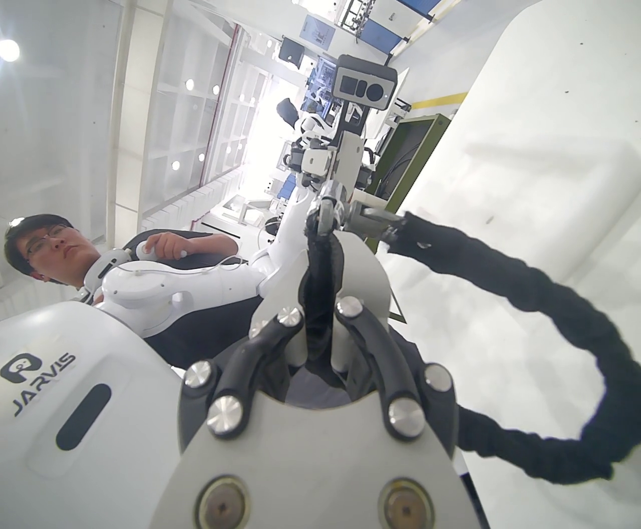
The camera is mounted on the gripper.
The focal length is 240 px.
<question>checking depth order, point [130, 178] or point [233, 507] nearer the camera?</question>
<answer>point [233, 507]</answer>
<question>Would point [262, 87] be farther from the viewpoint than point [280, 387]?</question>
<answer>Yes.</answer>
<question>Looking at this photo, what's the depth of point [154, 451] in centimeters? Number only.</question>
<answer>23.7</answer>
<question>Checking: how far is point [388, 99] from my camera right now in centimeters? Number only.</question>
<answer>25.5</answer>
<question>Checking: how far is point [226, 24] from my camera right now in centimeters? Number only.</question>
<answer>441.4</answer>
